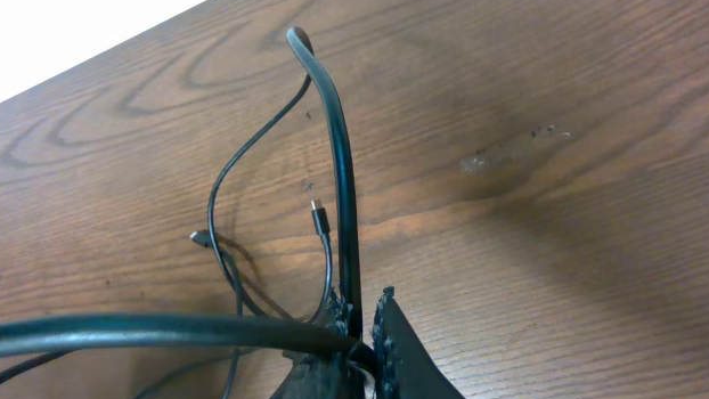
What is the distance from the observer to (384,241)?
29.4cm

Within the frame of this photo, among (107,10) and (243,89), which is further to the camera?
(107,10)

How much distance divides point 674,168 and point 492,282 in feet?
0.466

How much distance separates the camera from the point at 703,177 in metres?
0.241

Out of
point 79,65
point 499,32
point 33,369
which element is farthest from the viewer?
point 79,65

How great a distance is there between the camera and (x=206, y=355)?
314mm

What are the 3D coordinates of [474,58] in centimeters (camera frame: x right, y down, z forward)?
(10.2, -12.0, 31.4)

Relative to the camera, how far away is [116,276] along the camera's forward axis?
0.367 m

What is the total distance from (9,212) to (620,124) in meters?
0.641

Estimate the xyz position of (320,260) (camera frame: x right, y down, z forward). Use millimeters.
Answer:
(-28, 50, 306)

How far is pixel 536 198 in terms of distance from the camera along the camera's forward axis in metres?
0.268

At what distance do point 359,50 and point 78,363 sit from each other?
40.5cm

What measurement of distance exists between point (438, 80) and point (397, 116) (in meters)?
0.047

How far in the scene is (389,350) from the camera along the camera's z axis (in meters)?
0.070

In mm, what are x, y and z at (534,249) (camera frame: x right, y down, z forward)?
(126, 35, 260)

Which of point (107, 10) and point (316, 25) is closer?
point (316, 25)

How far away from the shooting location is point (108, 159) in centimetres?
41.7

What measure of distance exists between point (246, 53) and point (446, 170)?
0.254 m

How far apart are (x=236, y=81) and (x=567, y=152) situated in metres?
0.318

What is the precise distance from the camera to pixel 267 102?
36.9 centimetres

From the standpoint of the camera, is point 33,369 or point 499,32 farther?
point 33,369

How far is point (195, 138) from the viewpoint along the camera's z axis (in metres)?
0.385

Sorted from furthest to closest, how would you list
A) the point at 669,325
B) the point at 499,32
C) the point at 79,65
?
the point at 79,65 → the point at 499,32 → the point at 669,325
